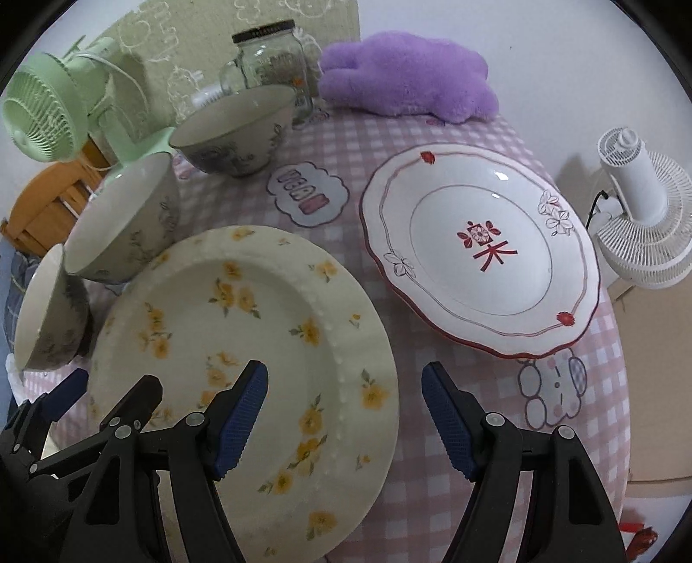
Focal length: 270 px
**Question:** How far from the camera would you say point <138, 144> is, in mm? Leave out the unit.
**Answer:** 297

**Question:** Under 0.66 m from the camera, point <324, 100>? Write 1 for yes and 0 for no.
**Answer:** 1

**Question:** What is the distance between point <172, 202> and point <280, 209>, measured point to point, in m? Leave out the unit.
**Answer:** 0.088

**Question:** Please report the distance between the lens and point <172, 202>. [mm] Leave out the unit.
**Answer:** 155

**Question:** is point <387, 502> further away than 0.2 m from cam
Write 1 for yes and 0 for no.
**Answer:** 0

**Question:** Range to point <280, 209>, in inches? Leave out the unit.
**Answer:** 8.1

